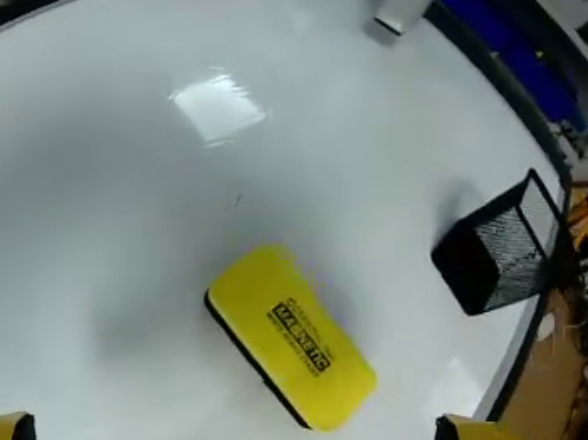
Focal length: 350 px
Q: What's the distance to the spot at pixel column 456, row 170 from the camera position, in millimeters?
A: 356
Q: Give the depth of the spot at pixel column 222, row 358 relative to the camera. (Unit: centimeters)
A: 19.0
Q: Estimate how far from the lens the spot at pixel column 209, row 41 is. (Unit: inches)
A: 12.0
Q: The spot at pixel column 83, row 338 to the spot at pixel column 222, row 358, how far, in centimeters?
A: 8.3
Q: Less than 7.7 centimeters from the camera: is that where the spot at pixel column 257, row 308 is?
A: no
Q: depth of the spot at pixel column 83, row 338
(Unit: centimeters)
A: 16.4
